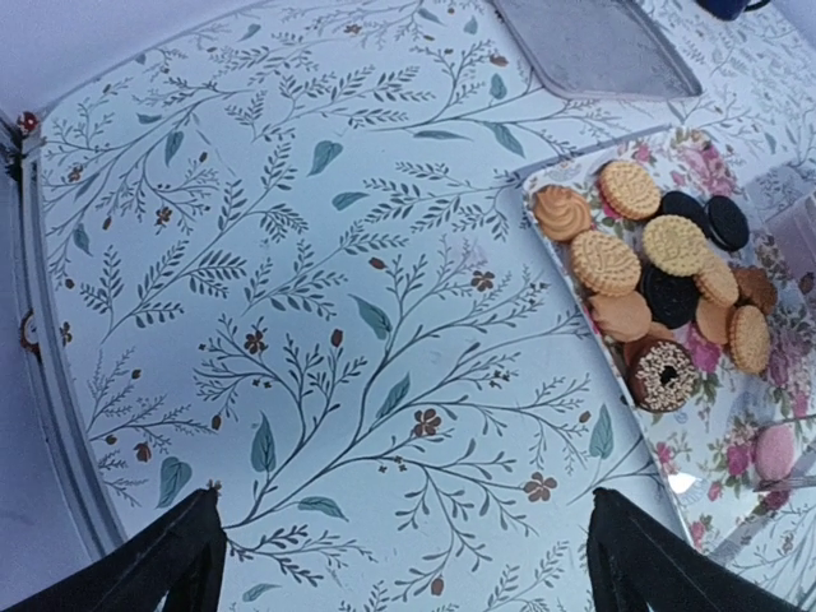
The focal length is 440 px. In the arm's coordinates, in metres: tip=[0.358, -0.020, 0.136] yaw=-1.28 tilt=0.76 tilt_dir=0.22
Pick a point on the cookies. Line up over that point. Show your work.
Cookies: pixel (663, 273)
Spot straight below the gripper: (389, 473)
Offset right in the picture ≈ 0.176 m
Offset up in the picture ≈ 0.113 m
Picture right, in the arm's axes = (cos(yaw), sin(yaw)) = (cos(-1.28), sin(-1.28)) = (0.287, -0.958)
Picture up, in the arm's axes = (-sin(yaw), cos(yaw)) = (0.958, 0.287)
Move = offset right · picture right + offset up · picture up = 0.176 · (0.287, -0.958) + 0.113 · (0.958, 0.287) = (0.159, -0.136) m
Target = tip + move = (0.358, -0.020) + (0.159, -0.136) = (0.517, -0.156) m
Distance to move = √(0.159² + (-0.136)²) = 0.209 m
Lined up before the move (within 0.02 m)? 0.209 ≥ 0.02, so no
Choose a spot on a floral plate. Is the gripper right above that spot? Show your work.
Floral plate: pixel (721, 153)
Spot straight below the gripper: (389, 473)
Offset right in the picture ≈ 0.302 m
Offset up in the picture ≈ 0.247 m
Picture right, in the arm's axes = (cos(yaw), sin(yaw)) = (cos(-1.28), sin(-1.28)) = (0.287, -0.958)
Picture up, in the arm's axes = (-sin(yaw), cos(yaw)) = (0.958, 0.287)
Move = offset right · picture right + offset up · picture up = 0.302 · (0.287, -0.958) + 0.247 · (0.958, 0.287) = (0.323, -0.218) m
Target = tip + move = (0.358, -0.020) + (0.323, -0.218) = (0.681, -0.238) m
Distance to move = √(0.323² + (-0.218)²) = 0.390 m
Lined up (within 0.02 m)? 0.390 ≥ 0.02, so no
